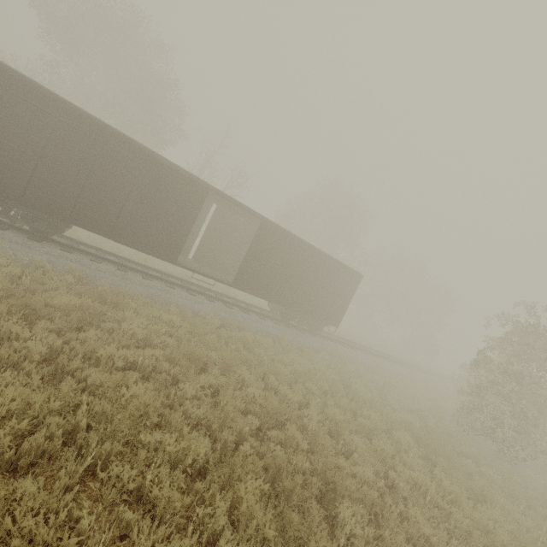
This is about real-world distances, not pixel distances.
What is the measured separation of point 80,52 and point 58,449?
28.4m

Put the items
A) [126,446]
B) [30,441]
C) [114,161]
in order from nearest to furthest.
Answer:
[30,441]
[126,446]
[114,161]

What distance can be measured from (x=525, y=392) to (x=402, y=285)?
29.3 metres

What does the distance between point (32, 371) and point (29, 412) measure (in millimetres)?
1209

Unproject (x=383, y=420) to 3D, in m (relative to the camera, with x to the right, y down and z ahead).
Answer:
(3.75, 5.04, 9.34)

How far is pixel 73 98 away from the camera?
25.2 m

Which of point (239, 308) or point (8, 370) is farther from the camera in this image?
point (239, 308)

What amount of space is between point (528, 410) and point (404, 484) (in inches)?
389

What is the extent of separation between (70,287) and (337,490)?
356 inches

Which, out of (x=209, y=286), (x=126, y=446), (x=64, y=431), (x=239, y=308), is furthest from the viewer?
(x=209, y=286)

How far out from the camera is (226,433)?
504 centimetres

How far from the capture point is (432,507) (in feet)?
20.1

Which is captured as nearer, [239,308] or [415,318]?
[239,308]

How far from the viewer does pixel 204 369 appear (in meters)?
7.95

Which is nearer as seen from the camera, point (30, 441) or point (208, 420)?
point (30, 441)

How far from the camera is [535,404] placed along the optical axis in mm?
12719

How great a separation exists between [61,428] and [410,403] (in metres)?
13.8

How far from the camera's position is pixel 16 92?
8258mm

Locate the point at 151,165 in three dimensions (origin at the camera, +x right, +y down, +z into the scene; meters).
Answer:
(-4.60, -4.09, 10.34)

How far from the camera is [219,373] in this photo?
7387 mm

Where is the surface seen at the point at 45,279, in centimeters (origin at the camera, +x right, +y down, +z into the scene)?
(-659, 16, 791)

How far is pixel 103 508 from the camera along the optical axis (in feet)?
10.9
